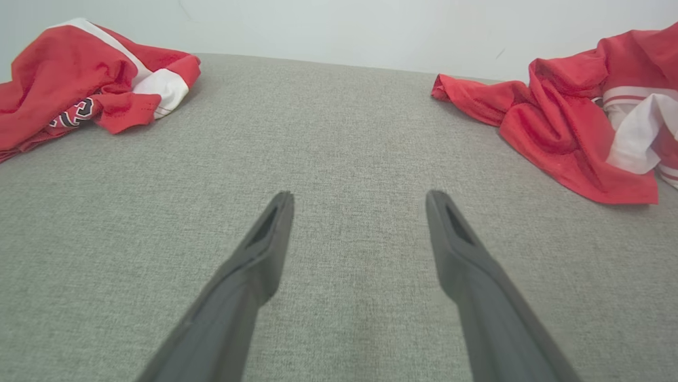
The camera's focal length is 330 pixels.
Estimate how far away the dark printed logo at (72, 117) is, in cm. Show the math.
Real span ≈ 3.6 cm
Edges: (57, 127), (93, 104)
Span in pixels = √((93 − 57)² + (127 − 104)²) = 43 px
Distance from the camera = focal length × real span ÷ span in pixels = 330 × 3.6 ÷ 43 = 27.6 cm
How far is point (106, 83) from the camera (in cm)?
29.8
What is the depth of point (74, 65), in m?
0.28
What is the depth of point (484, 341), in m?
0.07
